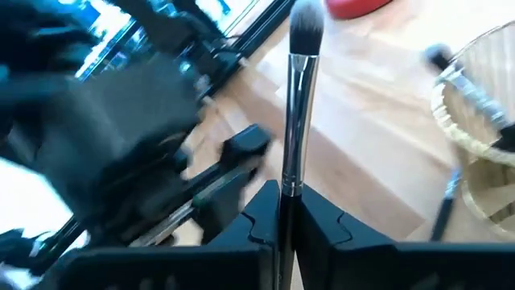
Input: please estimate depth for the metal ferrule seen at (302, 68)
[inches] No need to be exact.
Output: Its depth is about 3 inches.
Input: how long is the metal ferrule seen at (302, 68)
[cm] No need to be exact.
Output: 4 centimeters end to end.
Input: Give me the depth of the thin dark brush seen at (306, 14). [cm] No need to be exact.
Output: I'd estimate 7 centimeters.
